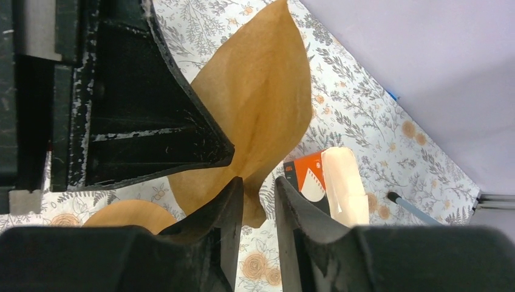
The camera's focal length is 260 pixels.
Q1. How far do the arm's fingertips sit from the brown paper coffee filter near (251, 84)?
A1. Approx. 53 millimetres.

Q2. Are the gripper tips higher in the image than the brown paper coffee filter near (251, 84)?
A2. No.

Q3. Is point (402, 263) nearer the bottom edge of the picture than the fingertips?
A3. Yes.

